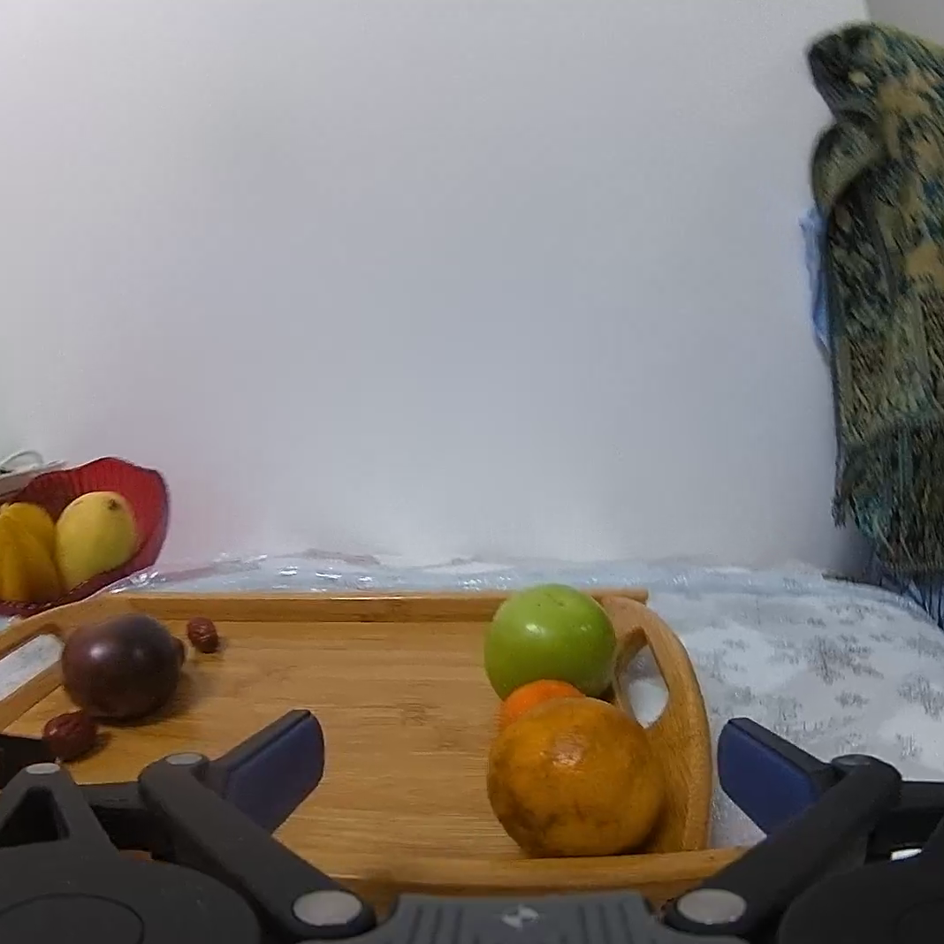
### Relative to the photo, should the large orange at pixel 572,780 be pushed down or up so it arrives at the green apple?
up

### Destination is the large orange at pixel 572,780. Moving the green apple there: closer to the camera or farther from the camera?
closer

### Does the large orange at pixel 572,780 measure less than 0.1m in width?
yep

